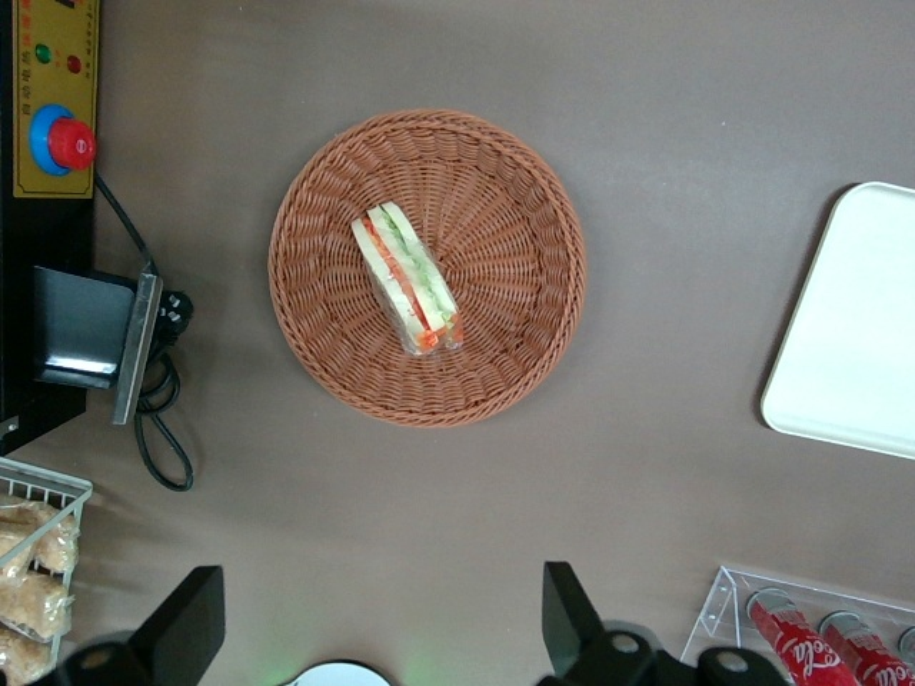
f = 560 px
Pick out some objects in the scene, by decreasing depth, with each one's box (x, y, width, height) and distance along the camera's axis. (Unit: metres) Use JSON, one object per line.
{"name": "red soda can", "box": [819, 612, 96, 74], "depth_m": 0.631}
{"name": "plastic wrapped bread", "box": [0, 572, 73, 70], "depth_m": 0.628}
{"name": "white wire basket", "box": [0, 457, 93, 208], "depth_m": 0.617}
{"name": "plastic wrapped bread", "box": [0, 496, 79, 77], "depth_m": 0.612}
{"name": "white tray", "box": [762, 183, 153, 276], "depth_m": 0.583}
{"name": "red soda can", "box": [746, 589, 112, 97], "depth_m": 0.568}
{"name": "round brown wicker basket", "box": [269, 110, 316, 316], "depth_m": 0.541}
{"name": "wrapped sandwich", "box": [352, 202, 111, 154], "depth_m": 0.462}
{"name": "black yellow control box", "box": [0, 0, 100, 454], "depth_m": 0.441}

